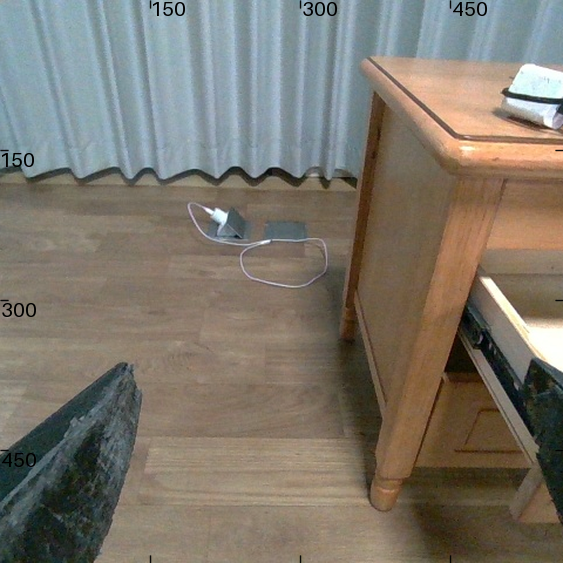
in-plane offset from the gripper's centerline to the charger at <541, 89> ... 7.5 in to the right; 0.9 in up
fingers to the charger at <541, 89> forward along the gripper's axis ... 12.0 in
